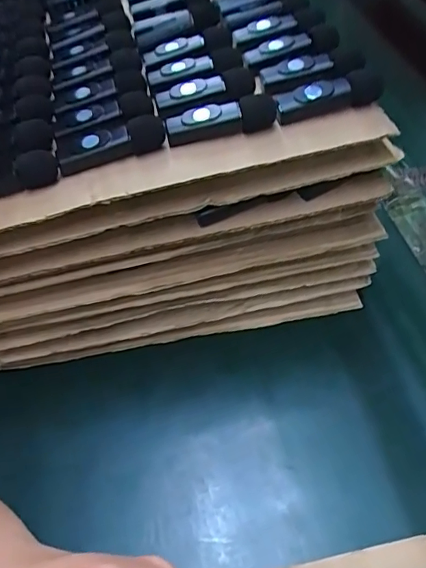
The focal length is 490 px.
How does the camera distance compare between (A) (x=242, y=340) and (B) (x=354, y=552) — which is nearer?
(B) (x=354, y=552)

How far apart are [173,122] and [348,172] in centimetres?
10.8

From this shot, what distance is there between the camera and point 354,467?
320mm

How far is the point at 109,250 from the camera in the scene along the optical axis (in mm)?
306

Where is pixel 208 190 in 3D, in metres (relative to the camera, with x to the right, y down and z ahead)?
(-0.002, -0.054, 0.282)

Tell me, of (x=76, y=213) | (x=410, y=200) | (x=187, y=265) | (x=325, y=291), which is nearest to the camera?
(x=76, y=213)

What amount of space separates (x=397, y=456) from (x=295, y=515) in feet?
0.254

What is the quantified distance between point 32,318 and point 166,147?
151 millimetres

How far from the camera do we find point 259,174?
28.1cm

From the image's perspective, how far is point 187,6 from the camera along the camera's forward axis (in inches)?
14.23

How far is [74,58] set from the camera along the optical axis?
0.349 m

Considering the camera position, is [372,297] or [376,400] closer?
[376,400]

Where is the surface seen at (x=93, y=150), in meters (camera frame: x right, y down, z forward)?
(-0.068, -0.076, 0.282)

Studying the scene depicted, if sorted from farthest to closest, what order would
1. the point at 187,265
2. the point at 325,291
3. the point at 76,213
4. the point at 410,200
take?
the point at 410,200 > the point at 325,291 > the point at 187,265 > the point at 76,213

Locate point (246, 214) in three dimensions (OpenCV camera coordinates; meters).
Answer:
(0.021, -0.044, 0.313)

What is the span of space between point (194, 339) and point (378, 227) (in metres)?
0.162

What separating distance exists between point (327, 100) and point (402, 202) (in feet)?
0.783

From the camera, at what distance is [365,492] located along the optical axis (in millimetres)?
309

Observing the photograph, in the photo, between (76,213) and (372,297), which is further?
(372,297)

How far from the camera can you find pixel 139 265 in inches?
12.80

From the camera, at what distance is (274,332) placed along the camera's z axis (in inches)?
15.48

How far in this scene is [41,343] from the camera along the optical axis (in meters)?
0.362

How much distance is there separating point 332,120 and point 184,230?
0.357 ft
